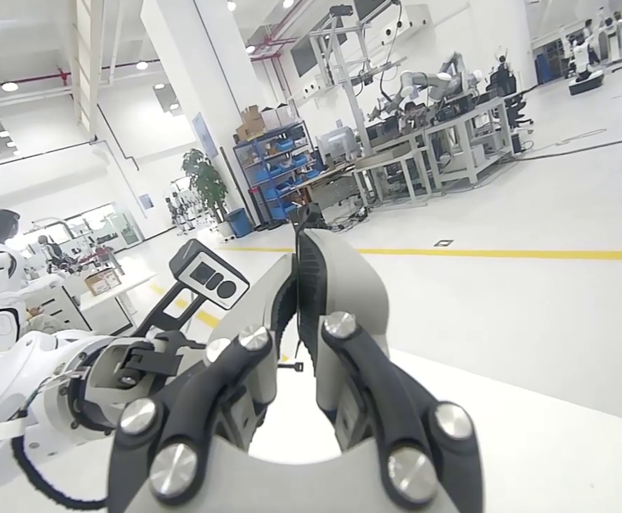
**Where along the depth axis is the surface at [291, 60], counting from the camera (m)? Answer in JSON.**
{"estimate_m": 7.07}

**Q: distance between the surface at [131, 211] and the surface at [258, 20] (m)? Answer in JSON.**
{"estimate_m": 5.03}

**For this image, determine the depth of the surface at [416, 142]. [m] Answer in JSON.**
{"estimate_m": 4.01}

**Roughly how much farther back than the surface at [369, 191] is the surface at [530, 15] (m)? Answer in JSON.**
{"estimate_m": 1.60}

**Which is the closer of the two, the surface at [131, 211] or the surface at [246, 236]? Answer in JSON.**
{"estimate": "surface at [246, 236]"}

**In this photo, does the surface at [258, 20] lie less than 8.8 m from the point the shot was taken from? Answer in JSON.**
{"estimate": true}

